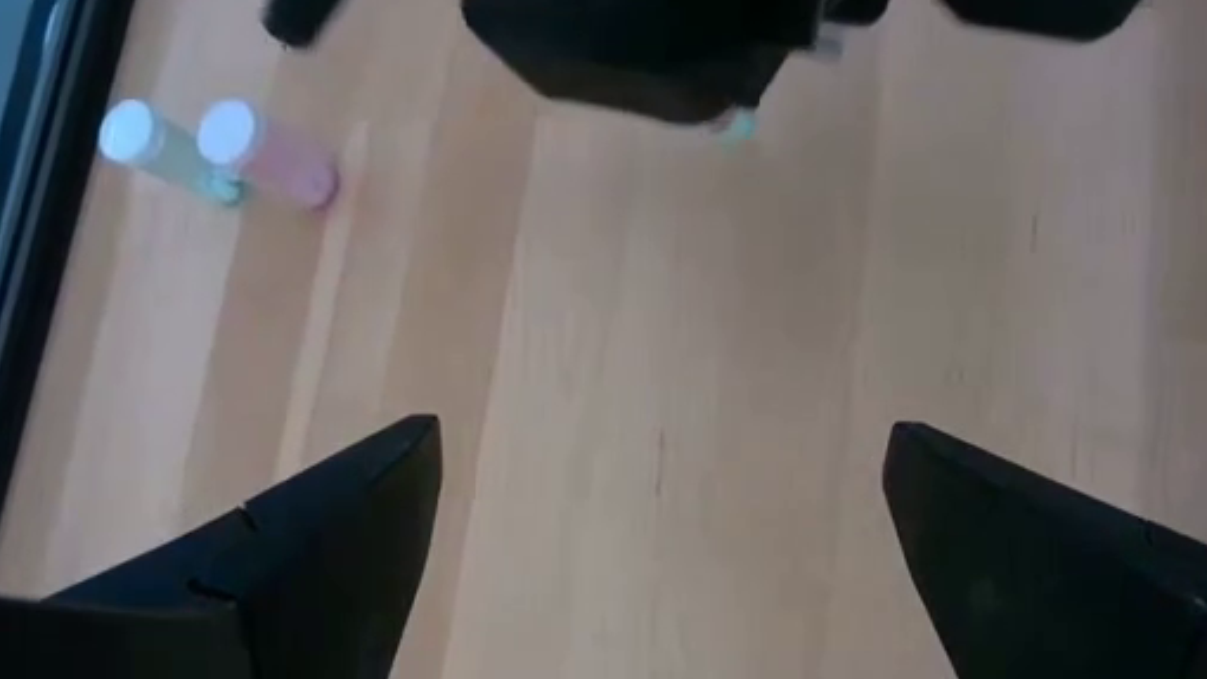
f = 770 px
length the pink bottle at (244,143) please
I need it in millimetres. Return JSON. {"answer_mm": 63}
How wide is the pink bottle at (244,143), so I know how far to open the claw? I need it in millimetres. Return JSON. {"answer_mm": 26}
